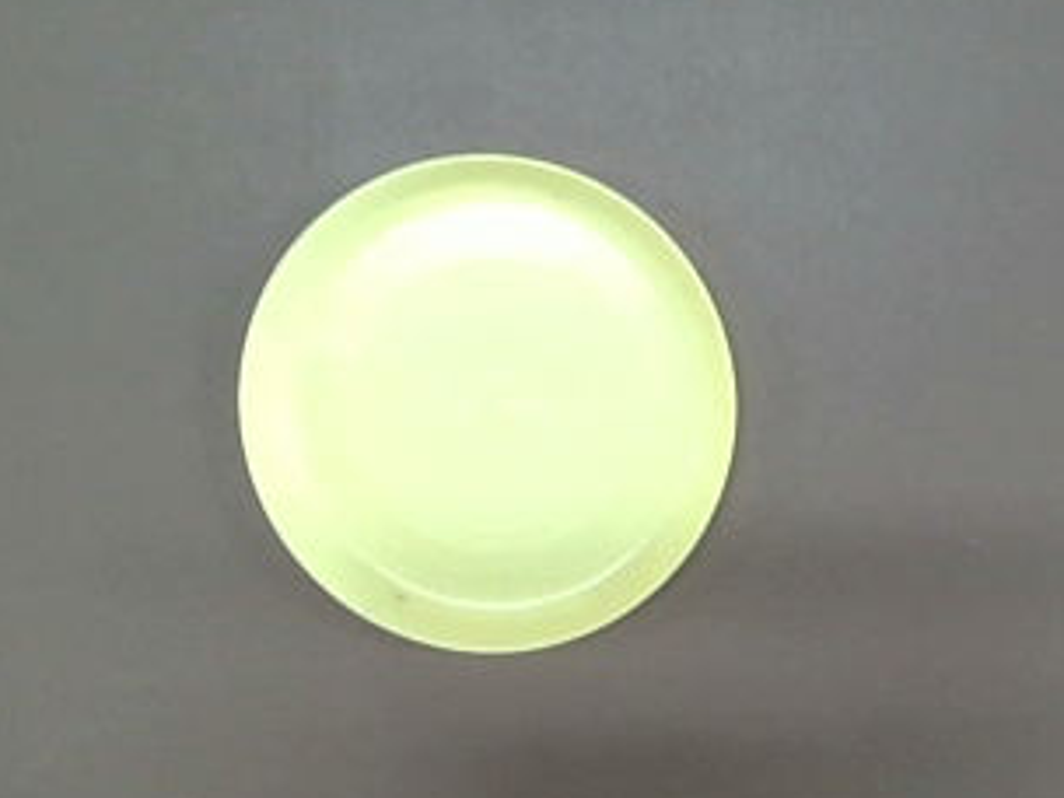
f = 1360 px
the yellow plate located at (481, 376) how wide approximately 188 millimeters
What's the camera's distance to the yellow plate located at (481, 376)? approximately 522 millimeters
